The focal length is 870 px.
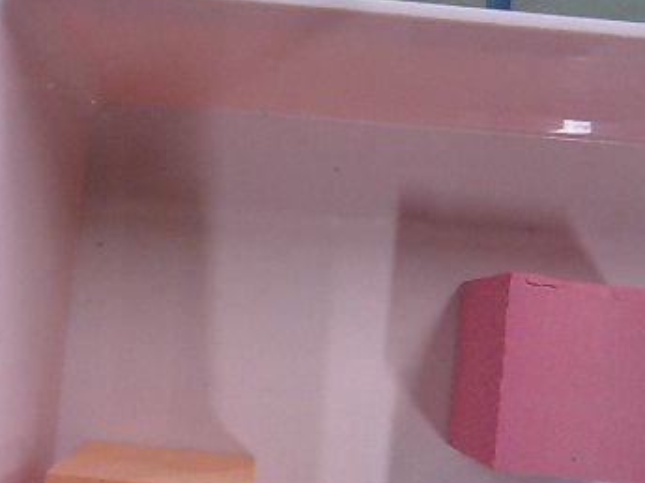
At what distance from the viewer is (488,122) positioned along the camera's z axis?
331 mm

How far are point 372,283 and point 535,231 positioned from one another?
0.217 feet

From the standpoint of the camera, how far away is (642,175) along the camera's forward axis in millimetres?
343

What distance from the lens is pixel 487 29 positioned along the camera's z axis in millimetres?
243

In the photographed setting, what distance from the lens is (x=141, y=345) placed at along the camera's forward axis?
0.322 metres

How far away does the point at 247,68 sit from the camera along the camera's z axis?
285mm

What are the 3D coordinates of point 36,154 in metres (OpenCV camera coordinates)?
(-0.091, -0.028, 0.274)

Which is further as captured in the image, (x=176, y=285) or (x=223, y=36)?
(x=176, y=285)

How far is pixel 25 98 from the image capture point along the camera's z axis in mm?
260

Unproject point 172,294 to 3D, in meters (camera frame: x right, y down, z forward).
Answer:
(-0.056, 0.020, 0.324)

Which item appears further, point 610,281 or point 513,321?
point 610,281

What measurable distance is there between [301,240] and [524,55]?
11.1cm

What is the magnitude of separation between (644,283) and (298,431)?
14.4 cm

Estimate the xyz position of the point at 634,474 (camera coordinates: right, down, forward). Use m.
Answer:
(0.097, 0.072, 0.274)

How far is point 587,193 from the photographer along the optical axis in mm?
341

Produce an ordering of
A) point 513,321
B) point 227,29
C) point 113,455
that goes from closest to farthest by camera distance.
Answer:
point 227,29 < point 513,321 < point 113,455

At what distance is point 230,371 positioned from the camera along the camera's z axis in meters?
0.324

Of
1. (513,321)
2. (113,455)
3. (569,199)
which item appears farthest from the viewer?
(569,199)

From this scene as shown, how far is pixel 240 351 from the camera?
32.5cm

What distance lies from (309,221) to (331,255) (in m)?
0.015

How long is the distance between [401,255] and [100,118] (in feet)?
0.412

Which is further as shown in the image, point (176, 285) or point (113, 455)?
point (176, 285)
